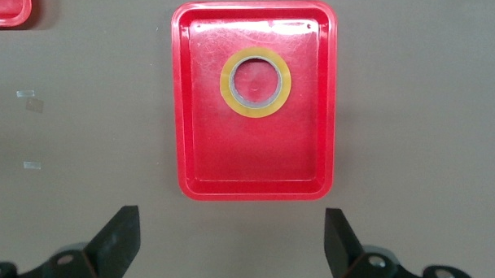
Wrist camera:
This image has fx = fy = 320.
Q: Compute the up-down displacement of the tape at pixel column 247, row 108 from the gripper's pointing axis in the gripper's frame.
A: up 1.0 centimeters
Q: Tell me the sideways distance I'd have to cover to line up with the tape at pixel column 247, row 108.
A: right 0.1 centimeters
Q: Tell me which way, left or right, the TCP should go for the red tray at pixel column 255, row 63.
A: right
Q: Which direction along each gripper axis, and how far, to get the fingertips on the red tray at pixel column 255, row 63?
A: right 1.3 centimeters / up 8.0 centimeters / forward 38.5 centimeters
